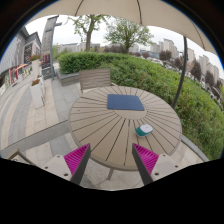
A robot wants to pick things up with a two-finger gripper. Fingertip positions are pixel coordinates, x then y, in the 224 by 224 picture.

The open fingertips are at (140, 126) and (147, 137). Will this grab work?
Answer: Yes

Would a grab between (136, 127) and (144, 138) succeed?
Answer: Yes

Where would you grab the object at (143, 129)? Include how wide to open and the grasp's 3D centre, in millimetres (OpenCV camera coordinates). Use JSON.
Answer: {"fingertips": [[135, 128], [145, 138]], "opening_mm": 70, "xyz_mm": [134, 105, 397]}

